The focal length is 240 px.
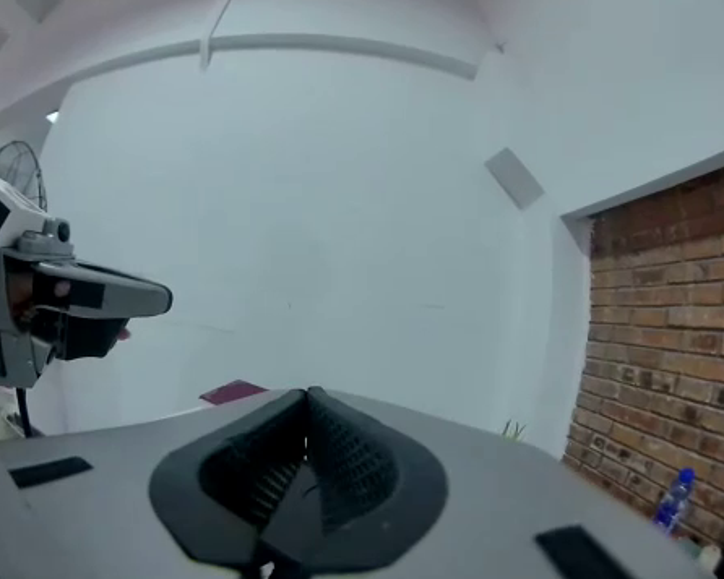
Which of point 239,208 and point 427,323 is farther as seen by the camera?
point 427,323

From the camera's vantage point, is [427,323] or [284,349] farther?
[427,323]

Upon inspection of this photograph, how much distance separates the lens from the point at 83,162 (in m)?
0.637

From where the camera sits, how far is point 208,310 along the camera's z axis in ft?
2.601

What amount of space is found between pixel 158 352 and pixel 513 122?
1790mm

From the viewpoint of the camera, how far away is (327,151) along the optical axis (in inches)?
34.49

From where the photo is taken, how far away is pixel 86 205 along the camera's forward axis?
65.8 centimetres

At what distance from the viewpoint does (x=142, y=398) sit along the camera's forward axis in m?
0.730

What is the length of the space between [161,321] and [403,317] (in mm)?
936

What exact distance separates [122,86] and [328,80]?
1.194 meters

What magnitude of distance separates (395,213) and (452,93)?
0.745m

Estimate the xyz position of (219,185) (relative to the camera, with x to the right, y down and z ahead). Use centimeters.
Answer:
(-54.6, -40.7, 79.6)

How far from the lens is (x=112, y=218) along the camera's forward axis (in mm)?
697

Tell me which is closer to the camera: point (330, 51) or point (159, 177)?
point (159, 177)

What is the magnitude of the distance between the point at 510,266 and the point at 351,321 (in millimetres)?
718

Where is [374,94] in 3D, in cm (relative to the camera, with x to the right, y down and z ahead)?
(9.4, -86.2, 91.8)

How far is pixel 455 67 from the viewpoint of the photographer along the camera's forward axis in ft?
3.214

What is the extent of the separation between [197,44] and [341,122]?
3.101 ft

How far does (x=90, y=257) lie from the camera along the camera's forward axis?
67.5 cm

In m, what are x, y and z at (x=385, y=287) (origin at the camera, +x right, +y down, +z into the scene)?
(0.086, -0.005, 0.913)

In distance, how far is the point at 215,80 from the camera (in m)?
0.775
